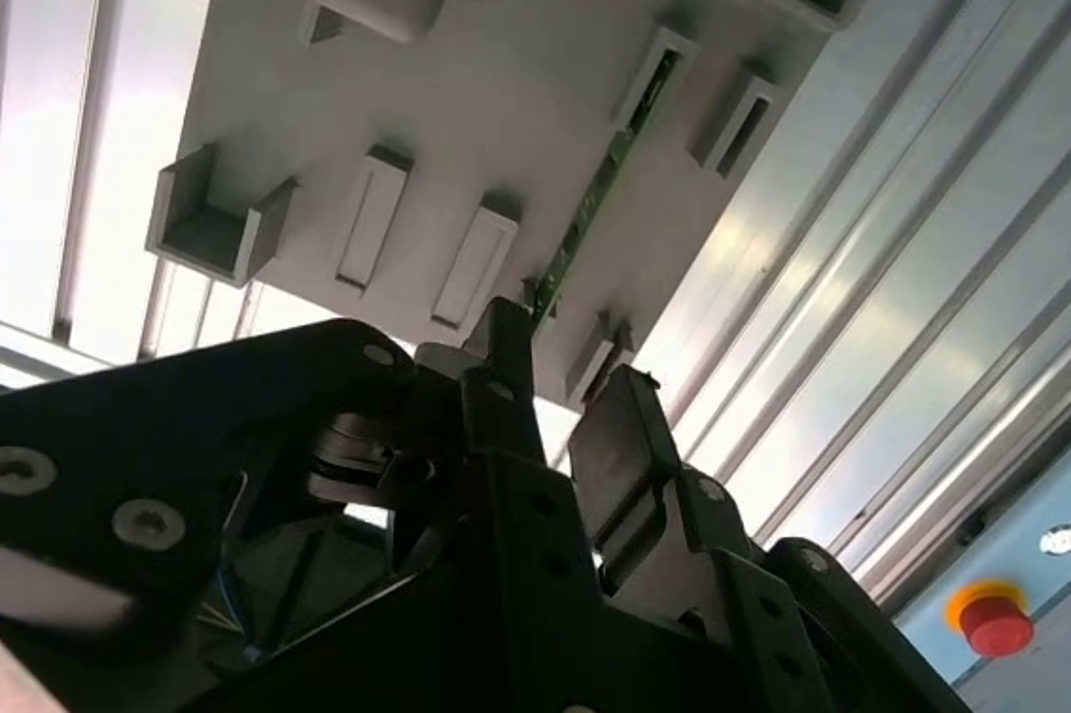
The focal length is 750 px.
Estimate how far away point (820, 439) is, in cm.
36.0
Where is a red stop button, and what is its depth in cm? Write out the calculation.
Pixel: (994, 623)
Edge pixels: (983, 598), (1012, 656)
Apparent span = √((1012 - 983)² + (656 - 598)²) = 65 px
True span ≈ 2.9 cm
Depth = focal length × true span / apparent span = 750 × 2.9 / 65 = 33.5 cm
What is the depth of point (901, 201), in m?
0.299
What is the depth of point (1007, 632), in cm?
34.7
